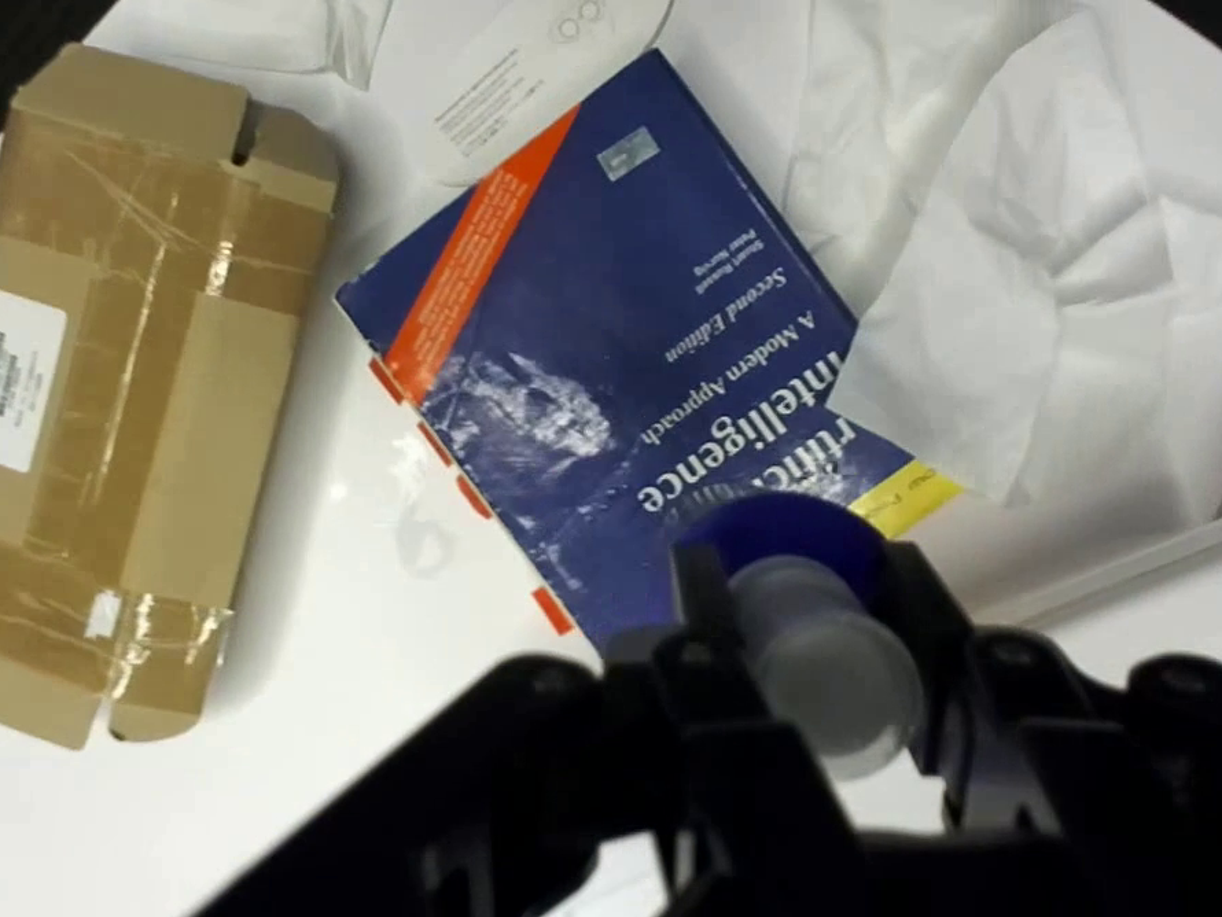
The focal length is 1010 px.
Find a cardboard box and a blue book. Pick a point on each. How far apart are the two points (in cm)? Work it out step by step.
Cardboard box: at (165, 183), depth ≈ 43.5 cm
Blue book: at (604, 320), depth ≈ 45.3 cm
Offset across the image ≈ 19.8 cm
Depth offset = 45.3 - 43.5 = 1.8 cm
Total distance = √(offset across the image² + depth offset²) = √(19.8² + 1.8²) = 19.9 cm
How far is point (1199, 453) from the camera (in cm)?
48.8
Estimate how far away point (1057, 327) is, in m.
0.440
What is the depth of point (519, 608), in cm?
50.7
